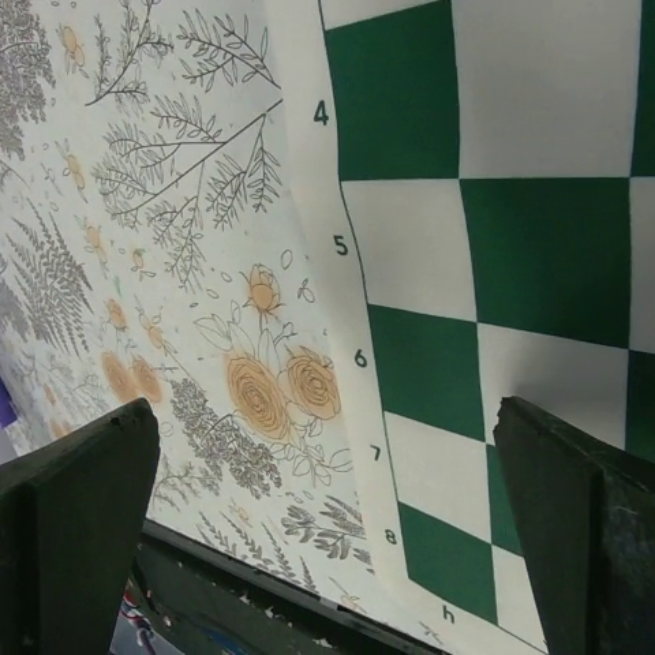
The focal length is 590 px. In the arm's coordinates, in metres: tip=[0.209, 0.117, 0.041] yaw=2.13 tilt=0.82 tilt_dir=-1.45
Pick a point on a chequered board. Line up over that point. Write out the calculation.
Chequered board: at (620, 160)
Going straight down, the gripper lands at: (411, 351)
Gap right in the image: about 0.045 m
Gap up in the image: about 0.064 m
Image right, in the arm's axes = (cos(yaw), sin(yaw)) = (cos(2.13), sin(2.13)) = (-0.531, 0.848)
Image up, in the arm's axes = (-sin(yaw), cos(yaw)) = (-0.848, -0.531)
Move = gap right * image right + gap up * image up = 0.045 * (-0.531, 0.848) + 0.064 * (-0.848, -0.531) = (-0.078, 0.004) m
Goal = tip + move = (0.209, 0.117) + (-0.078, 0.004) = (0.131, 0.121) m
Length of the move = sqrt((-0.078)^2 + 0.004^2) = 0.078 m
Lined up already (within 0.02 m)? 0.078 >= 0.02, so no
